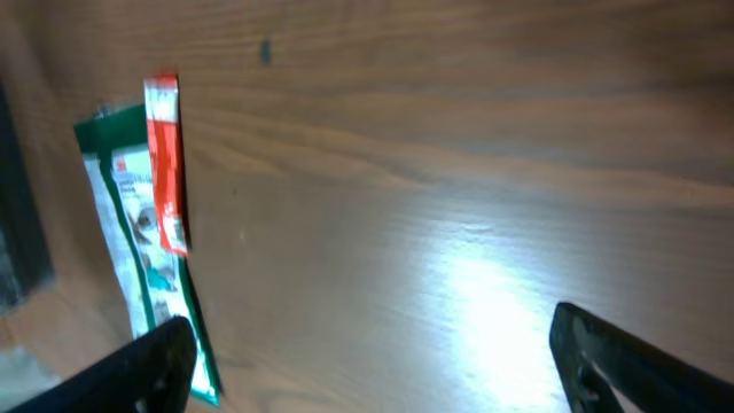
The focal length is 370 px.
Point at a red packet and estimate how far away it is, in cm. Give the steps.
Location: (162, 85)
Opposite edges: (160, 76), (172, 251)
Apparent size = √((172 − 160)² + (251 − 76)²) = 175 px
Physical size ≈ 14.9 cm
Distance = focal length × physical size / apparent size = 370 × 14.9 / 175 = 31.5 cm
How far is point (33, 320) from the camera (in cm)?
68.8
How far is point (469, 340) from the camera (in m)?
0.211
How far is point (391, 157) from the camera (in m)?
0.207
